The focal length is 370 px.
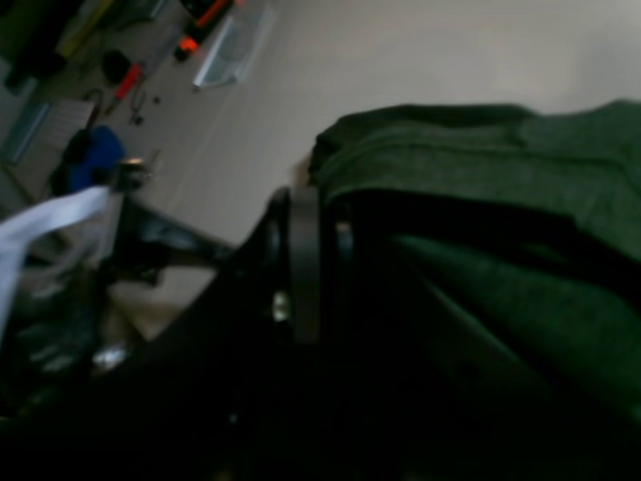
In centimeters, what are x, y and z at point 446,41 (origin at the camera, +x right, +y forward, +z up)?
(10.0, 29.1, 15.8)

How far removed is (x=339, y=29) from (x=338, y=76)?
0.224ft

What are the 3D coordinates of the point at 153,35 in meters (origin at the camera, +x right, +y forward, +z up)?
(-0.321, 0.703, 0.395)

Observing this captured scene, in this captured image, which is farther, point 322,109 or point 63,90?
point 63,90

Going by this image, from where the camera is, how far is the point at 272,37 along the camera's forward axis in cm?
44.8

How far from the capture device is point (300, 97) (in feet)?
1.200

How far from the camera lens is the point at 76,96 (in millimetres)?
866

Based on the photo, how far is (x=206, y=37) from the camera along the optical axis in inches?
22.44

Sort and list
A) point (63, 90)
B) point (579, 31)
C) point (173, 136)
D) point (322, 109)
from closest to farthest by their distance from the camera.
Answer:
point (579, 31) < point (322, 109) < point (173, 136) < point (63, 90)

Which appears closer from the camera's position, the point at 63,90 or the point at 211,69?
the point at 211,69

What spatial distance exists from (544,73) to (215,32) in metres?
0.487

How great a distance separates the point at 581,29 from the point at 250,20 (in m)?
0.412

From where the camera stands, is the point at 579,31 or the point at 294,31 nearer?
the point at 579,31

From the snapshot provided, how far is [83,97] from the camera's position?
83.3 centimetres

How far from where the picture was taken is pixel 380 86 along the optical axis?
31.1cm

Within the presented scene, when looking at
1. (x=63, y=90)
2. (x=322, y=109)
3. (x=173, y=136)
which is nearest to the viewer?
(x=322, y=109)

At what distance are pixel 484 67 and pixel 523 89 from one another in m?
0.038

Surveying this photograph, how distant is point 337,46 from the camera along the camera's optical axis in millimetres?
366

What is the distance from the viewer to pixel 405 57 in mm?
308

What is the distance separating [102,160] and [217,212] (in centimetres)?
27.5

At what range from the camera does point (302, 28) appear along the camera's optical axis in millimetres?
415

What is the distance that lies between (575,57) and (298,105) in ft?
0.748

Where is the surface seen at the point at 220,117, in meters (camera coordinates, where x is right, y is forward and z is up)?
(-0.121, 0.441, 0.149)
